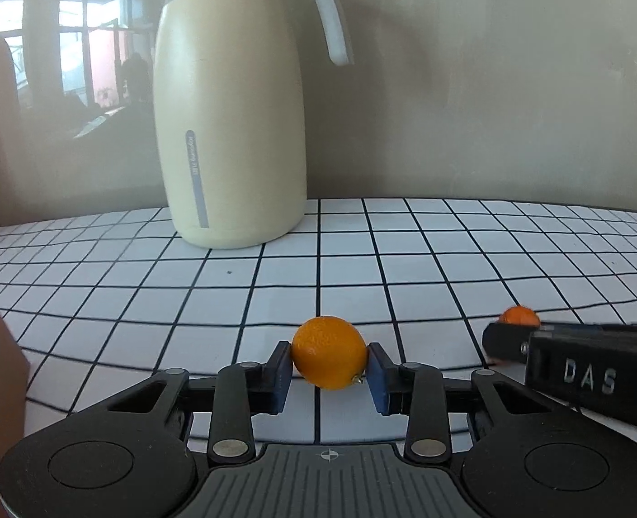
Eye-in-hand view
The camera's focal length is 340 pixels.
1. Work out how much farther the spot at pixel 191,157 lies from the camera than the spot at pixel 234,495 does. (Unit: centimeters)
18.9
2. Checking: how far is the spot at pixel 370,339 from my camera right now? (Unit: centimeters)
19.2
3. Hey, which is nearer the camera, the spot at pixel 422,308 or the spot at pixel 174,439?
spot at pixel 174,439
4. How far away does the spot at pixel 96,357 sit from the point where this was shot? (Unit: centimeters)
17.6
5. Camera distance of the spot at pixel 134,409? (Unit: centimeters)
7.4
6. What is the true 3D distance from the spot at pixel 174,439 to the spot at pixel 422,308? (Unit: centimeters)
18.3
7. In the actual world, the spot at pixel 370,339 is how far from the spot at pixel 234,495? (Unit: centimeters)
15.2
